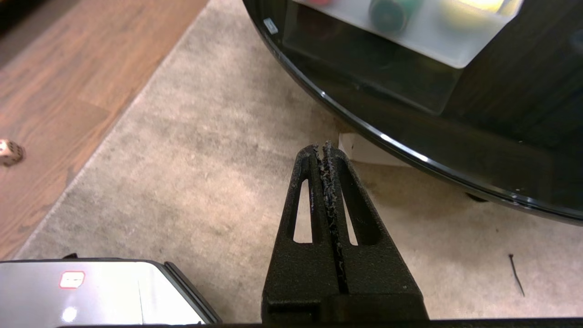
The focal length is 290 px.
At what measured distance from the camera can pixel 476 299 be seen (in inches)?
24.09

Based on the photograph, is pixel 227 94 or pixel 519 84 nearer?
pixel 519 84

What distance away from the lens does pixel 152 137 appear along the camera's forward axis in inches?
30.86

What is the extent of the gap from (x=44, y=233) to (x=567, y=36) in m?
1.008

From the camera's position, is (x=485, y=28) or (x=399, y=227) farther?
(x=399, y=227)

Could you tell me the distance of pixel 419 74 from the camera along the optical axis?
0.334 metres

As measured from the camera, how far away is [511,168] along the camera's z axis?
0.935ft

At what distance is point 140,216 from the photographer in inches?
27.38

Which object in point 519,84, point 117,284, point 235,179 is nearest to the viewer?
point 519,84

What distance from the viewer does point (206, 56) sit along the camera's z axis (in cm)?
89.7

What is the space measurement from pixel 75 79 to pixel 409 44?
3.110 ft

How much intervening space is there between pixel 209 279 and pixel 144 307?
0.244 m

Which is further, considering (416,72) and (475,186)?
(416,72)

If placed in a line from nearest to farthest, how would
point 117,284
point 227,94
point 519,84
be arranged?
1. point 519,84
2. point 117,284
3. point 227,94

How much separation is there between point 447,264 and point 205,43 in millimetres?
887

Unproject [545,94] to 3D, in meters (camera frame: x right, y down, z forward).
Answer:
(0.274, -0.072, 0.320)

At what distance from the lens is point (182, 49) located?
0.911 metres

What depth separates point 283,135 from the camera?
777 millimetres

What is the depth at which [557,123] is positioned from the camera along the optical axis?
304 millimetres

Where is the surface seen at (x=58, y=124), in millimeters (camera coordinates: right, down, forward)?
(-642, -101, 815)

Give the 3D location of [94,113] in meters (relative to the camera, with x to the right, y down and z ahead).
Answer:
(-0.548, -0.133, 0.826)

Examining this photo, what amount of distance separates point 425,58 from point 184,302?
1.440 ft

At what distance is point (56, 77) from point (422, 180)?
3.508 feet
